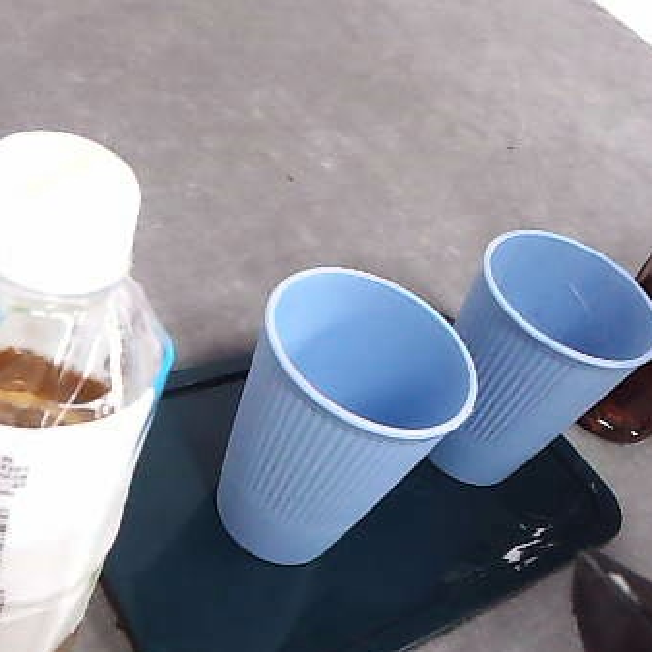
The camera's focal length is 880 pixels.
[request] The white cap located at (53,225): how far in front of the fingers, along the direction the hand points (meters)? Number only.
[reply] 0.054
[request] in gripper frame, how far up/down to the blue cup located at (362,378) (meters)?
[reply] 0.061 down
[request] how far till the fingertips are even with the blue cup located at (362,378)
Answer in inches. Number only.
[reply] 9.5
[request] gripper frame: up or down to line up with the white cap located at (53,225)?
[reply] up
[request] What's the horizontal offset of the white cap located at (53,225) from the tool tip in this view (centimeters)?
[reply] 3.8 left
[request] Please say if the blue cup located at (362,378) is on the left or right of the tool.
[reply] right
